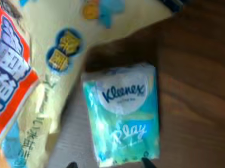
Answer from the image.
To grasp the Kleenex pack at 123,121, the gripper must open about 5.1 cm.
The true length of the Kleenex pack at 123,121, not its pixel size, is 7.5 cm.
